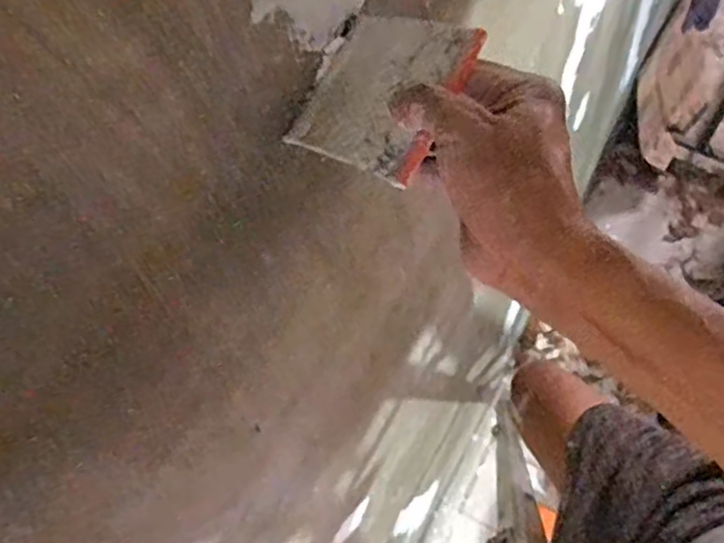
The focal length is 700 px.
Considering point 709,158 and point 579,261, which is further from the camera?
point 709,158

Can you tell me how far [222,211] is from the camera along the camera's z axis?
367mm

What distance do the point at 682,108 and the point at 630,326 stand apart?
2438 mm

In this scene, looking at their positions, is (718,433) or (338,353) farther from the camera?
(338,353)

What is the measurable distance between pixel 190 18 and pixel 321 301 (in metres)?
0.289

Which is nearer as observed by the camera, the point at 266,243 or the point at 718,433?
the point at 718,433

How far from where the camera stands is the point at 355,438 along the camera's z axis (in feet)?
2.845

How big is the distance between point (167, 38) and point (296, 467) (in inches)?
20.18

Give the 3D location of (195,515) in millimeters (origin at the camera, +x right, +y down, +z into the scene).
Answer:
(-117, 173, 525)

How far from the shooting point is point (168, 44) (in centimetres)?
27.3

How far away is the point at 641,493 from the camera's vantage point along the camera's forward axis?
0.504 meters

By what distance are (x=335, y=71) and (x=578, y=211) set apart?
0.167 meters

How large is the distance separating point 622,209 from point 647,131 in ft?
0.921

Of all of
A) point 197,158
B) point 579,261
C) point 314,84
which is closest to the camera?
point 579,261

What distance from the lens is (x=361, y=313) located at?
2.096ft

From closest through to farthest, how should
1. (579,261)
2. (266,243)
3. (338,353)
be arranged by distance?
(579,261) → (266,243) → (338,353)

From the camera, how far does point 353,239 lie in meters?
0.524

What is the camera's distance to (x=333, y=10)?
0.362 metres

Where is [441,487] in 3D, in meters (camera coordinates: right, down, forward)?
(0.245, 0.661, 2.153)

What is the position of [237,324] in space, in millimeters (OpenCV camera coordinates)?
(-74, 32, 439)

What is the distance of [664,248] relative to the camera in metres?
2.334

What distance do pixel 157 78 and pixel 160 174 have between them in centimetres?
4.5

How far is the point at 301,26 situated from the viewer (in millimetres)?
347
